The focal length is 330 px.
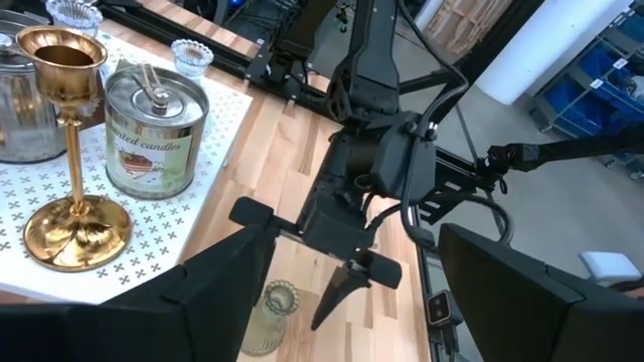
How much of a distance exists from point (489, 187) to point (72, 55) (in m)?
0.95

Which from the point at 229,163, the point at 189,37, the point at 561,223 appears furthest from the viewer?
the point at 561,223

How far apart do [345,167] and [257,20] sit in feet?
8.81

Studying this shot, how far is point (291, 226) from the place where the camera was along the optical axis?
1.112 feet

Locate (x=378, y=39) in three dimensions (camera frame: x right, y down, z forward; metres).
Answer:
(0.058, -0.153, 0.343)

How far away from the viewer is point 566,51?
391.9 cm

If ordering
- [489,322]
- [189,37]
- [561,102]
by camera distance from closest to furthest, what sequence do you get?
[489,322] < [189,37] < [561,102]

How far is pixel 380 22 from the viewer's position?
34.5 cm

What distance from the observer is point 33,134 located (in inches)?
10.24

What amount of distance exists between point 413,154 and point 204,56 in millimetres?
233

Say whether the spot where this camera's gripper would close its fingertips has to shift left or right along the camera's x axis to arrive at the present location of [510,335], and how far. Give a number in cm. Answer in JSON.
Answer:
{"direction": "right", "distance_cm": 3.2}

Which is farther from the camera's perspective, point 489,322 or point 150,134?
point 150,134

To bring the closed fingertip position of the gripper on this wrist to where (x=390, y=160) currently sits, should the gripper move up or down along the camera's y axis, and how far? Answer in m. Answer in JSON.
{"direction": "up", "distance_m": 0.038}

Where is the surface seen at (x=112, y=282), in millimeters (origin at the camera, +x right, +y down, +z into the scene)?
(-161, 74, 244)

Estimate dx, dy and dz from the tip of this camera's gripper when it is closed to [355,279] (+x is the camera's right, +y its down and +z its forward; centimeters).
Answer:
(2.3, 8.0, 23.0)

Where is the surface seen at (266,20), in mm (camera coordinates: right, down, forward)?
(-474, -1338, 2652)

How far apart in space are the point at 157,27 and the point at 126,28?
6.2cm

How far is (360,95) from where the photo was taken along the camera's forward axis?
0.33m

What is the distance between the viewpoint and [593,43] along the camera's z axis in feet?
12.94

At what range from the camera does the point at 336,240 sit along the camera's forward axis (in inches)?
11.85

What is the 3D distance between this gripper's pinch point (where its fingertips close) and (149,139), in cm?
20.9

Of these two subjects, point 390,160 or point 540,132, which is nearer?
point 390,160

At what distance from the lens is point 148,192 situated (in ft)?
0.96

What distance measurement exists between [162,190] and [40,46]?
16.0 centimetres

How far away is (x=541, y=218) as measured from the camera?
2769 mm

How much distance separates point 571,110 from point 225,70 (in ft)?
16.08

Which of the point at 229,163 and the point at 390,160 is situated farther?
the point at 229,163
